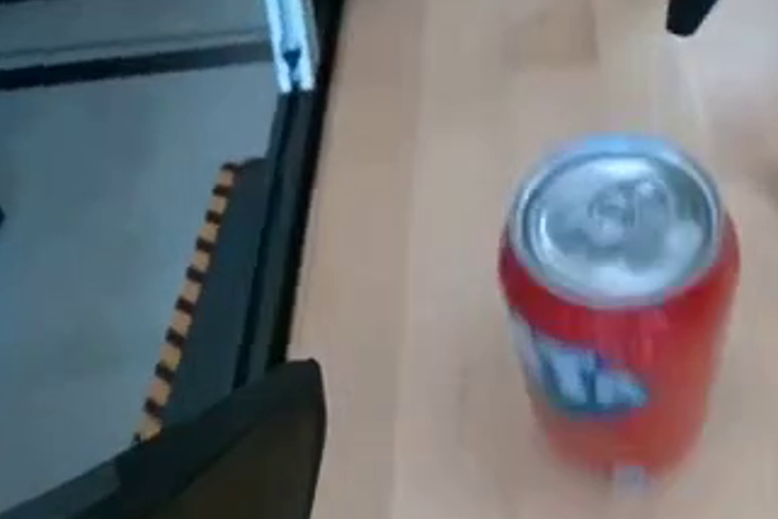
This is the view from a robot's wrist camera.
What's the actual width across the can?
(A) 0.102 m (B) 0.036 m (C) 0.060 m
C
